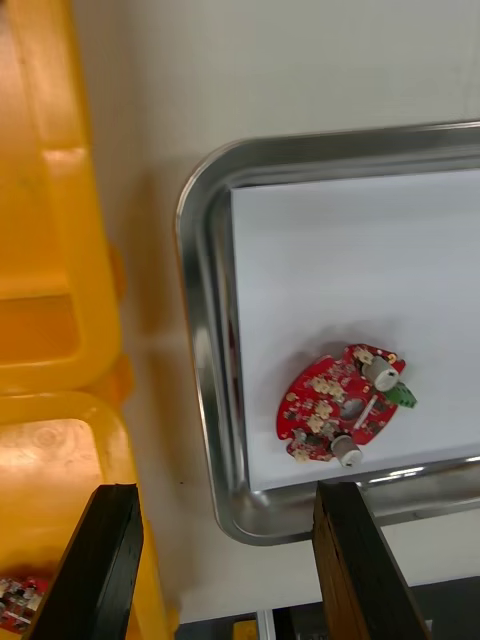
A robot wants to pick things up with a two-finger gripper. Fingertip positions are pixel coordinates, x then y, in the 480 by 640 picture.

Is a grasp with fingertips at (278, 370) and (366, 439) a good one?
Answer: Yes

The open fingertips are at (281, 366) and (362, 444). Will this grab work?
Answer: Yes

